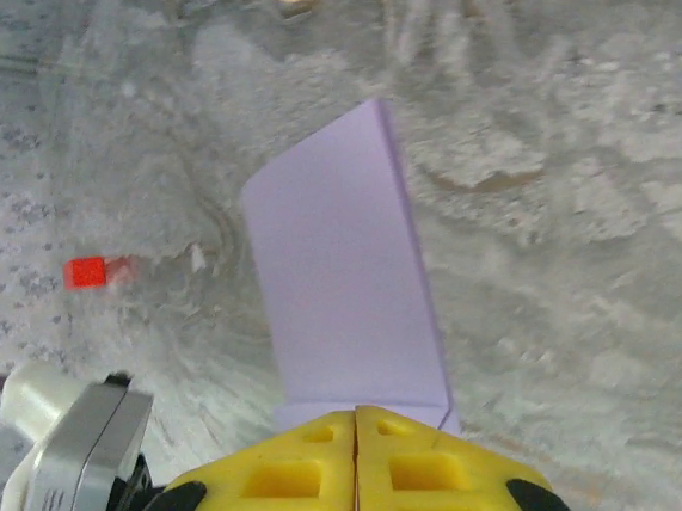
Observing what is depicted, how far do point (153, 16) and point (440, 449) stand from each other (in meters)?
0.345

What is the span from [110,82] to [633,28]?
1.412 feet

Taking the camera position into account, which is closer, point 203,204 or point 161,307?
point 203,204

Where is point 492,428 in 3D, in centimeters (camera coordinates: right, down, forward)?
(4.4, 5.0, 13.2)

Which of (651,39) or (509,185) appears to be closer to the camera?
(651,39)

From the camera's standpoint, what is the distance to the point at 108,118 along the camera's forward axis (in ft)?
1.425

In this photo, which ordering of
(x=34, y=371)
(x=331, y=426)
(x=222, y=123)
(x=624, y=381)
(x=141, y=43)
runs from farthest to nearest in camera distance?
(x=141, y=43), (x=222, y=123), (x=34, y=371), (x=624, y=381), (x=331, y=426)

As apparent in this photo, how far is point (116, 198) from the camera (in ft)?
1.417

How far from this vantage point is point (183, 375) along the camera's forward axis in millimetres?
332

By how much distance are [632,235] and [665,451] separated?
4.7cm

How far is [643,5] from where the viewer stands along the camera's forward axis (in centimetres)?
9.5

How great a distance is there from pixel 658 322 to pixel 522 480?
0.057 metres

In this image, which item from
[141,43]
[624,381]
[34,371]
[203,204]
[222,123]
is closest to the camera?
[624,381]

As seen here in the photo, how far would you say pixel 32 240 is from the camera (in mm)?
722

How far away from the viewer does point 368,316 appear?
171 mm

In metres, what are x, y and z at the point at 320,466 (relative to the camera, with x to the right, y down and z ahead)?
(-0.003, 0.032, 0.070)

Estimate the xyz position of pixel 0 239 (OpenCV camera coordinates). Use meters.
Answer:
(-0.506, -0.024, 0.698)

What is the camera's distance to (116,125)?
16.34 inches

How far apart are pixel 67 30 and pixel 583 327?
2.094 feet

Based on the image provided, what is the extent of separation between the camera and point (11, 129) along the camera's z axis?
0.737m

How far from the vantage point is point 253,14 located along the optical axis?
0.216 m

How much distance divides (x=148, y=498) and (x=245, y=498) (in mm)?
166

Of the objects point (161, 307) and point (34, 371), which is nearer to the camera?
point (34, 371)
